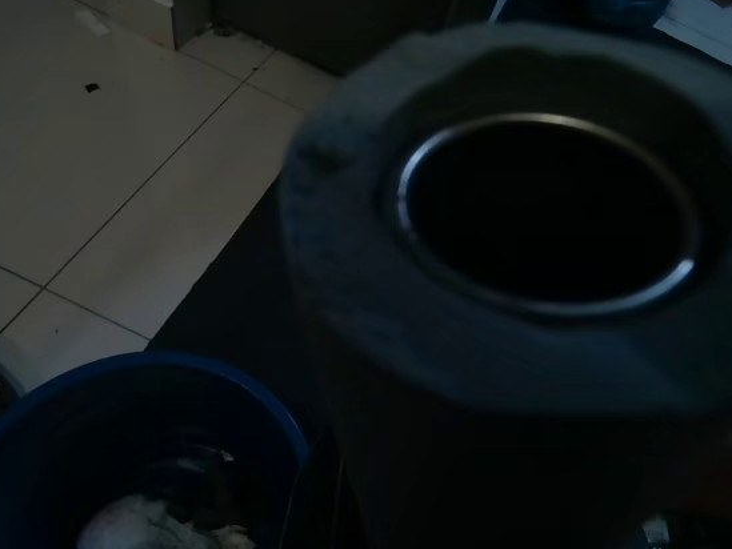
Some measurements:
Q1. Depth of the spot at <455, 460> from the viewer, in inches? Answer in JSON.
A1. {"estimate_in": 2.7}

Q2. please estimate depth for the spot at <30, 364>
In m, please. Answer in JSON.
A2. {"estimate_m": 0.768}

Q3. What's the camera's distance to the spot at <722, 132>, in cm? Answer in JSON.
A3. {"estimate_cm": 7.3}

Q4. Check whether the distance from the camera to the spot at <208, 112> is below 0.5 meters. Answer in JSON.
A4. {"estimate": false}

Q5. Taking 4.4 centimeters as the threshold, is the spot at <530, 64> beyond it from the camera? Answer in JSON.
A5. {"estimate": true}

